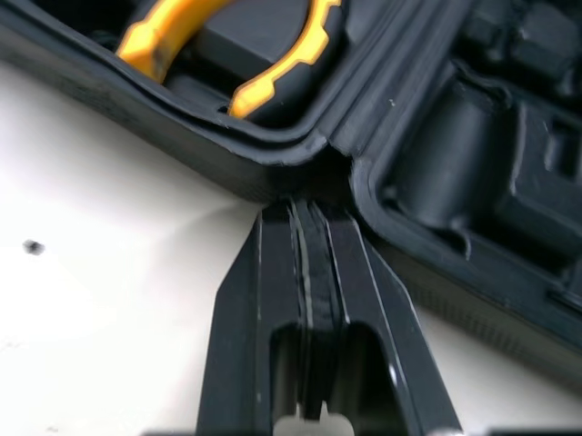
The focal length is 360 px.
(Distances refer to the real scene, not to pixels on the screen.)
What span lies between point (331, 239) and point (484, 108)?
0.080 m

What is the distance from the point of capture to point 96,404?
85 millimetres

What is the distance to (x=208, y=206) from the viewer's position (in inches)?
4.08

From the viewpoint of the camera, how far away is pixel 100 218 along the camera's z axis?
102mm

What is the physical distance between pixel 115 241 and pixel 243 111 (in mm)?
51

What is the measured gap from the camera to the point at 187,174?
10.7 cm

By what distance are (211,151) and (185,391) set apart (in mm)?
58

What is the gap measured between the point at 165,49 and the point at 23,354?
89mm

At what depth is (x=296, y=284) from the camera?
2.37 inches

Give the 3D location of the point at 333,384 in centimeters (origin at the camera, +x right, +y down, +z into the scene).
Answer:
(0.7, 3.0, 6.3)

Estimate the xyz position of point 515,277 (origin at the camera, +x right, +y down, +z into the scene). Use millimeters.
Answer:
(51, 14, 80)

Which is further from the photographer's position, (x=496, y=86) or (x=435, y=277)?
(x=496, y=86)

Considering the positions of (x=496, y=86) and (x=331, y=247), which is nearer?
(x=331, y=247)

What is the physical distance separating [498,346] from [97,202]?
0.119m

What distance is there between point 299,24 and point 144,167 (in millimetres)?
63

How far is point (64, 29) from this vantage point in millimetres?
84

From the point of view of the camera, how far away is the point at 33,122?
0.367 ft

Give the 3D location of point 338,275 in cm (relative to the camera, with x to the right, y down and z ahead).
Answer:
(0.8, 1.0, 6.2)

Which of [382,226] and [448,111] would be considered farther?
[448,111]

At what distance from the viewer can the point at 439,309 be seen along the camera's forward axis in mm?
90

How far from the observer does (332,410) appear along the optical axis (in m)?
0.067
